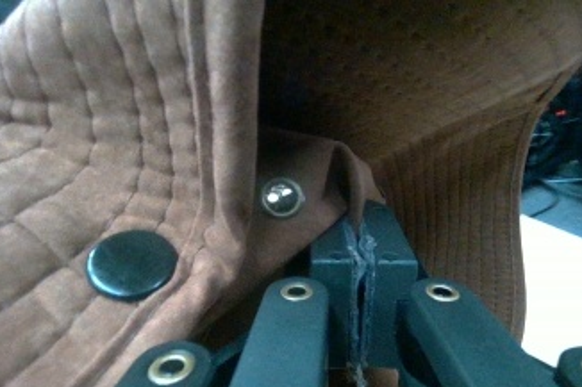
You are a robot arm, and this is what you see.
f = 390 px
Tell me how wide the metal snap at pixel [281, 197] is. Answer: 0.010 m
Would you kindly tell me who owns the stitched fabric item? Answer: I'm sorry, but I can't tell who owns it from the photo.
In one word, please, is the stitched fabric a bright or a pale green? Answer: Brown
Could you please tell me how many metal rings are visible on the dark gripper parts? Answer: Three rings
